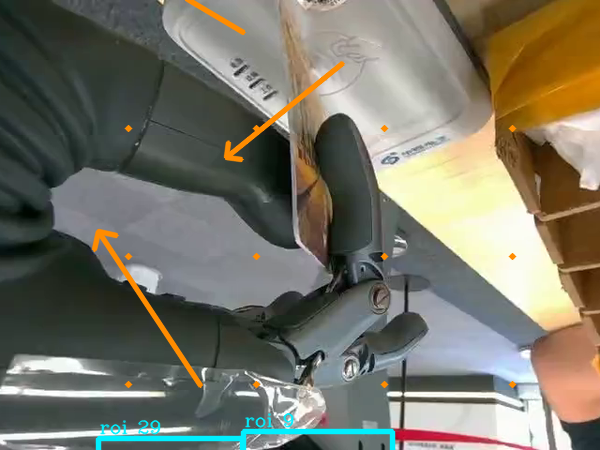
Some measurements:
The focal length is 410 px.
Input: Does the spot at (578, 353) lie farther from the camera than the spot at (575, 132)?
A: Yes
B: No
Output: A: Yes
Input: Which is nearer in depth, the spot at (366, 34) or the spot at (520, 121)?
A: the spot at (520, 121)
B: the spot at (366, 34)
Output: A: the spot at (520, 121)
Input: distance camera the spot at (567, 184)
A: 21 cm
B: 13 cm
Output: B: 13 cm
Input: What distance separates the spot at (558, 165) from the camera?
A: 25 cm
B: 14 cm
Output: B: 14 cm
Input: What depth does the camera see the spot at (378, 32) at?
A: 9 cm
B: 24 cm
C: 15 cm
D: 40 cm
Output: C: 15 cm
